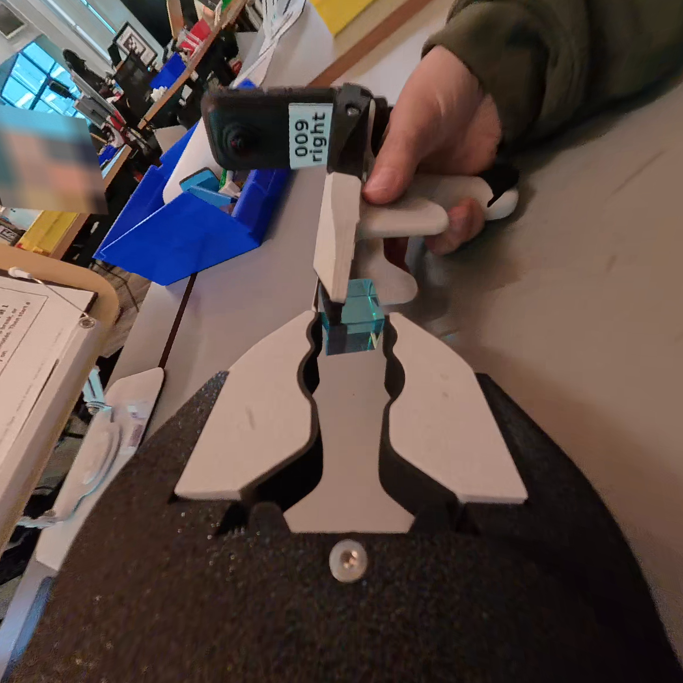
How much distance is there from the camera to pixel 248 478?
6.5 cm

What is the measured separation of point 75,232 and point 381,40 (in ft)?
5.342

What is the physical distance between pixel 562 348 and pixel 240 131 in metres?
0.226

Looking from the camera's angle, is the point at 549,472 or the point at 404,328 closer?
the point at 549,472

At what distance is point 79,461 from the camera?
42.9 centimetres

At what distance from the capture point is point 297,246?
1.175ft

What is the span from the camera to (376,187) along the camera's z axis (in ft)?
0.461

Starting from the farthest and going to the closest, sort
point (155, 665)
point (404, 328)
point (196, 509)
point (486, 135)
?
1. point (486, 135)
2. point (404, 328)
3. point (196, 509)
4. point (155, 665)

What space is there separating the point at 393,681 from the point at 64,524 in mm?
507

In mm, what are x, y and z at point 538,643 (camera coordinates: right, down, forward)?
(26, 39, 40)

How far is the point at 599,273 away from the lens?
0.161 metres

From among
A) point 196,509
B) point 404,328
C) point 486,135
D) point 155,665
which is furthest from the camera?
point 486,135

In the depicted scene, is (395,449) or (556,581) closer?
(556,581)

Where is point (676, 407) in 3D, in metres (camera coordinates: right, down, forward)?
(0.135, 0.026, 0.123)

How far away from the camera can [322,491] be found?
203mm

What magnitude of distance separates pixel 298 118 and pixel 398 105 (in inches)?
2.90

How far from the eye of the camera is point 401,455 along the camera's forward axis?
6.9 cm

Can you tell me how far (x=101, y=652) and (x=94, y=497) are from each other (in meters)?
0.434

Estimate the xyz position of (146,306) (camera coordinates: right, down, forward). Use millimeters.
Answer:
(-345, -63, 579)

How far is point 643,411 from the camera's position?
0.128m

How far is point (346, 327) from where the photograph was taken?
0.128 metres

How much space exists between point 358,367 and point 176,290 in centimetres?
42.0
